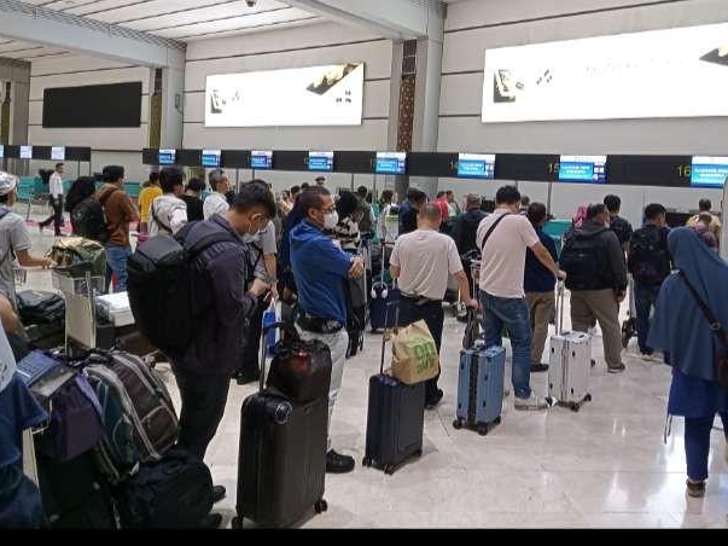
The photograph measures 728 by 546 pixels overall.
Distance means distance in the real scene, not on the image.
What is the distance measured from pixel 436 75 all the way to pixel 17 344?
14283 mm

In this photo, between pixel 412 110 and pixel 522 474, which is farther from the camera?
pixel 412 110

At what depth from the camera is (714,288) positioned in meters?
3.51

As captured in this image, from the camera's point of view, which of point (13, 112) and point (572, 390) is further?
point (13, 112)

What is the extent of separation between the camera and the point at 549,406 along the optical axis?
16.9 feet

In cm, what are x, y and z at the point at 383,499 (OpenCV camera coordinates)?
(10, 115, 343)

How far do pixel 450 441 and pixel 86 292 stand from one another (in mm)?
2490

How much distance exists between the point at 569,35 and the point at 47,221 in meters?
11.9

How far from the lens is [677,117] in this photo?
12246 mm

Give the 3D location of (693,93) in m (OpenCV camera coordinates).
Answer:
(5.91, -3.22, 11.97)

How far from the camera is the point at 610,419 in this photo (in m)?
4.92

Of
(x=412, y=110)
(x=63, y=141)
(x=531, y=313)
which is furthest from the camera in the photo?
(x=63, y=141)

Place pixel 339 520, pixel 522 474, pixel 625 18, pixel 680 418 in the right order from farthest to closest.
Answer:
pixel 625 18
pixel 680 418
pixel 522 474
pixel 339 520

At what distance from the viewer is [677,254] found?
3579 mm

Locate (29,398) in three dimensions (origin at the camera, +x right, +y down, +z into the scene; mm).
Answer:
(-969, 362, 1980)

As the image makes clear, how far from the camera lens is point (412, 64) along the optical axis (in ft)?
51.9

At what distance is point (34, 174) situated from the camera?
29.3 metres

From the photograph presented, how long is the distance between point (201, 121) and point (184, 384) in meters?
20.1

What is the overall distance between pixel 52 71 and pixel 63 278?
26.4 metres

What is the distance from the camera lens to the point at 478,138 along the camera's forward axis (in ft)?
50.3

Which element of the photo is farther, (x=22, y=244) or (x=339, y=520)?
(x=22, y=244)

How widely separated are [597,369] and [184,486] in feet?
15.3

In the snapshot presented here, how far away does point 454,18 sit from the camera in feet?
51.4
